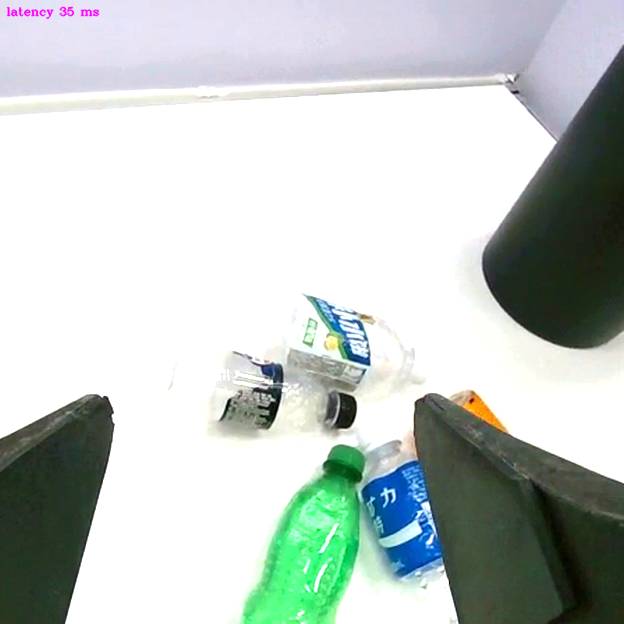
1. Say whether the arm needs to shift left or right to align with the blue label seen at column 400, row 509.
right
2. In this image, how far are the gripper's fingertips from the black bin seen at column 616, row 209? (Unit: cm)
43.6
